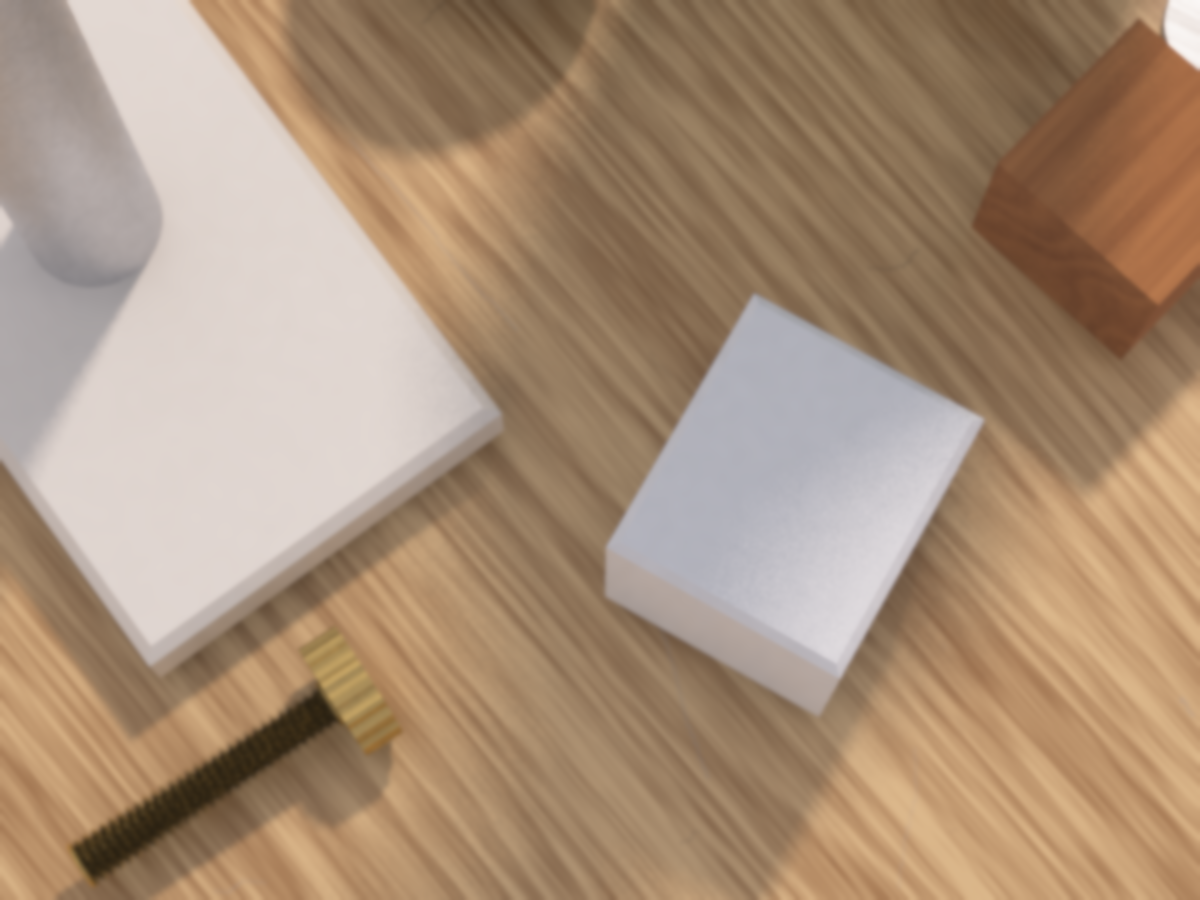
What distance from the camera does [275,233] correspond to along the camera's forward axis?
449 millimetres

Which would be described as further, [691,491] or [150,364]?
[150,364]

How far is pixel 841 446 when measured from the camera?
0.41m

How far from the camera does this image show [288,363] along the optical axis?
0.44 meters

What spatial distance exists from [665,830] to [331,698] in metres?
0.06

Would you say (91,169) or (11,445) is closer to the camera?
(91,169)

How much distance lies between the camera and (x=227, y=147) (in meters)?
0.45

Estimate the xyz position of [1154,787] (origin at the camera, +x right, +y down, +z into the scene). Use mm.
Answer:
(85, 52, 444)

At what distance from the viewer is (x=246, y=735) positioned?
434 millimetres

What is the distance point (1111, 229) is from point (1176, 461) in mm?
45

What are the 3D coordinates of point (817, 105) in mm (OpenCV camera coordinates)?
(35, -56, 469)

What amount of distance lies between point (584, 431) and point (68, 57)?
0.12 meters

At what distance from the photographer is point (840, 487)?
41.3 cm

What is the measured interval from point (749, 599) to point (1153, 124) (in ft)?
0.32

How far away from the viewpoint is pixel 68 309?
44.6 cm

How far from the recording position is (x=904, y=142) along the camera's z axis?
46.8cm

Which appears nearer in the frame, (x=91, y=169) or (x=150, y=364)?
(x=91, y=169)
